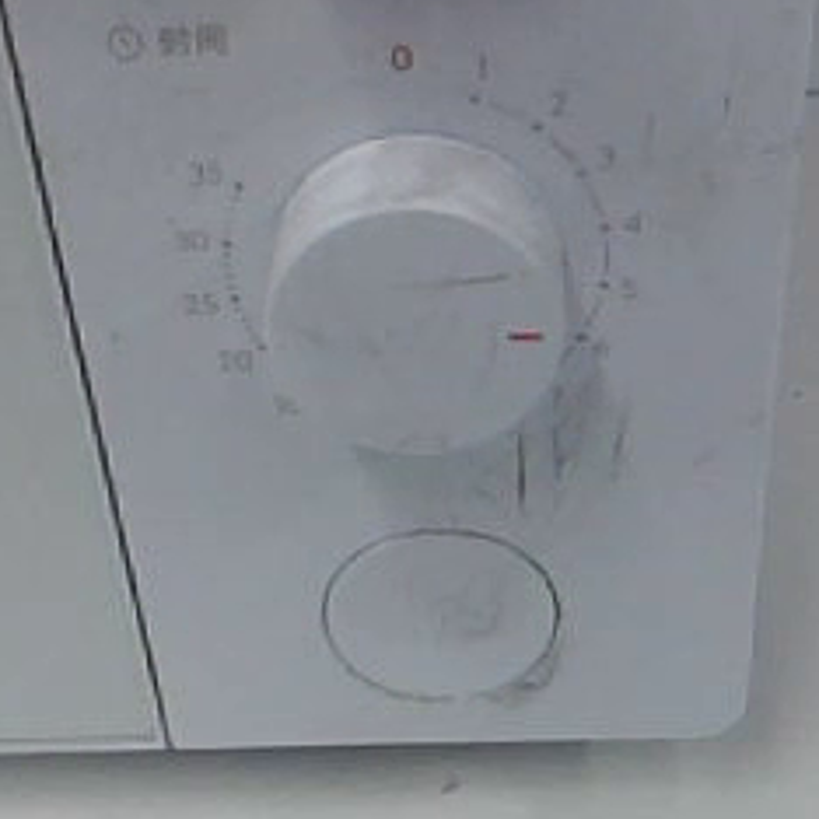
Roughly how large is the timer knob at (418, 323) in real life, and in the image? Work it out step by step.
True size ≈ 4.0 cm
Edge pixels: (418, 134), (418, 456)
Apparent size = 456 - 134 = 322 px
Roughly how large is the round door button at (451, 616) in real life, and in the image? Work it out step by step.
True size ≈ 3.5 cm
Edge pixels: (323, 616), (558, 616)
Apparent size = 558 - 323 = 235 px
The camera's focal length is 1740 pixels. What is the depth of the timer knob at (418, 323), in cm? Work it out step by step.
Distance from the camera = focal length · true size / apparent size = 1740 · 4.0 / 322 = 21.6 cm
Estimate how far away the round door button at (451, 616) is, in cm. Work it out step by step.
Distance from the camera = focal length · true size / apparent size = 1740 · 3.5 / 235 = 25.9 cm
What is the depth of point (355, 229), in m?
0.201
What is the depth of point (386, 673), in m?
0.269
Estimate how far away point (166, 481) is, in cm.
24.7
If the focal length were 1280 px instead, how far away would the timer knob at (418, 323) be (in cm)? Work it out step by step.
Distance from the camera = focal length · true size / apparent size = 1280 · 4.0 / 322 = 15.9 cm
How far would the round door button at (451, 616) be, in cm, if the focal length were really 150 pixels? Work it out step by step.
Distance from the camera = focal length · true size / apparent size = 150 · 3.5 / 235 = 2.2 cm
